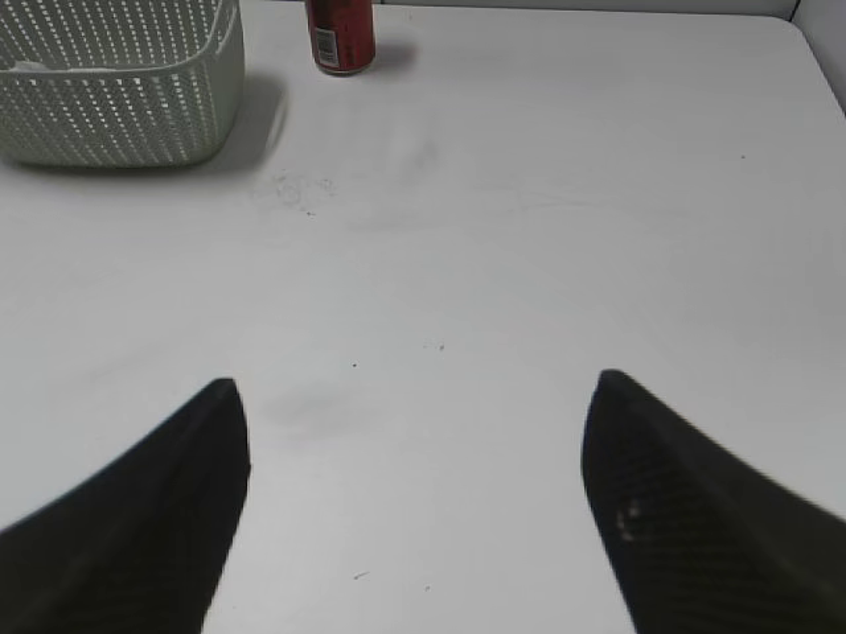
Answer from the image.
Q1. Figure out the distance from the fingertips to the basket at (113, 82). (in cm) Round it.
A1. Roughly 38 cm.

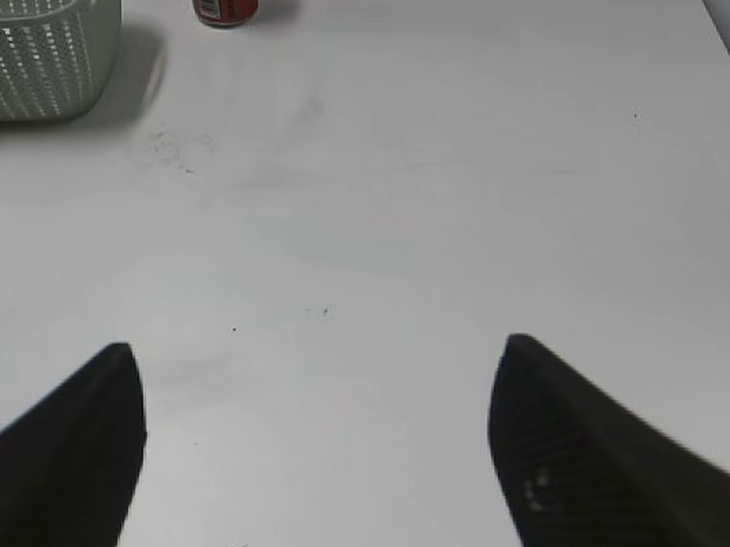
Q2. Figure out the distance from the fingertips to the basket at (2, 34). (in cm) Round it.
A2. Roughly 38 cm.

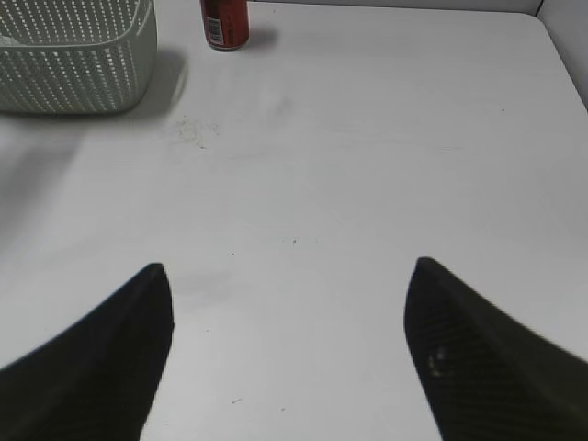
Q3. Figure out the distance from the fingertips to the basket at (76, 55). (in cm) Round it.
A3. Roughly 38 cm.

